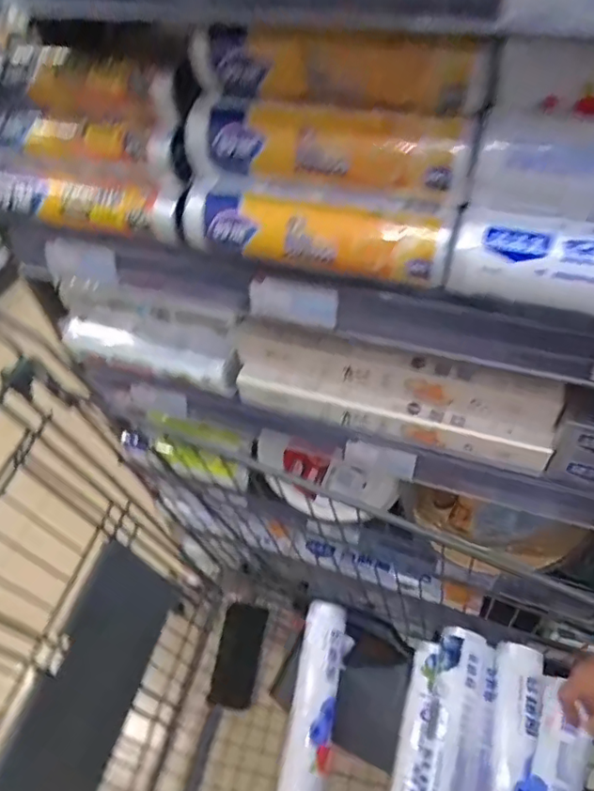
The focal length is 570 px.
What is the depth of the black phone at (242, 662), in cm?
83.8
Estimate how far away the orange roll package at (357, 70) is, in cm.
34.3
